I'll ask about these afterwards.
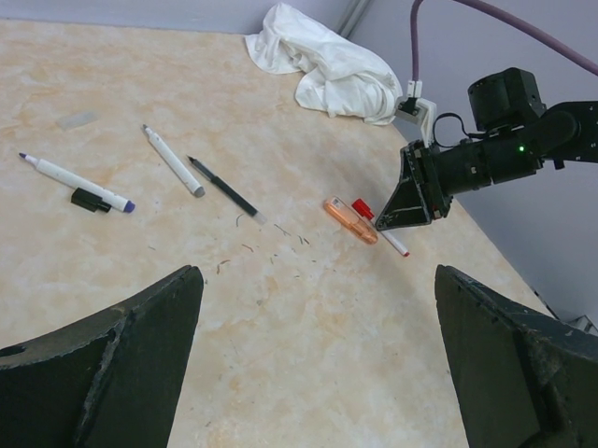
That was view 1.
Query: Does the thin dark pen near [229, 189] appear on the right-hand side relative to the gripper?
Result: no
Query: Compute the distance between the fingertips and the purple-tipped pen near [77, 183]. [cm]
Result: 33.6cm
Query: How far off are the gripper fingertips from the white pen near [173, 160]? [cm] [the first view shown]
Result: 35.9cm
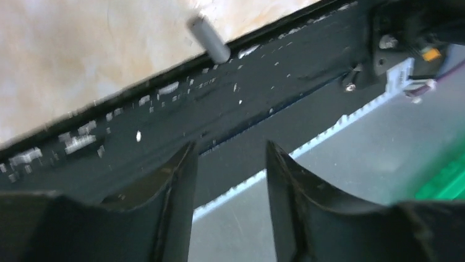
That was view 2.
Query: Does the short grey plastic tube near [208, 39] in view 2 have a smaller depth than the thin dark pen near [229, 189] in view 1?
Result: yes
